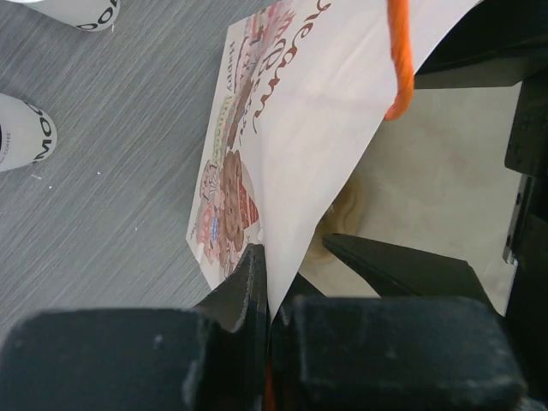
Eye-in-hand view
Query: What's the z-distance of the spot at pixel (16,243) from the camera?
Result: 37.5 centimeters
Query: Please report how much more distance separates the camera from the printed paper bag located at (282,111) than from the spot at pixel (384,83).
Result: 2.7 centimeters
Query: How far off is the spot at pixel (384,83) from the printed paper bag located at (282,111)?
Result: 3.9 centimeters
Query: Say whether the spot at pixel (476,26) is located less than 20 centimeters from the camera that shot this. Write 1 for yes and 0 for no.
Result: 1
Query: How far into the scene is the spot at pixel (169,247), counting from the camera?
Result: 38.7 centimeters
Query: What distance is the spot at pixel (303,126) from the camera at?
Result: 11.3 centimeters
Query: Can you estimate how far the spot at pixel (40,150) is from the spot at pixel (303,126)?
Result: 32.5 centimeters
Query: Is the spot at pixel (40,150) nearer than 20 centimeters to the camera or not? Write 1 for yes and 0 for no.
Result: 0
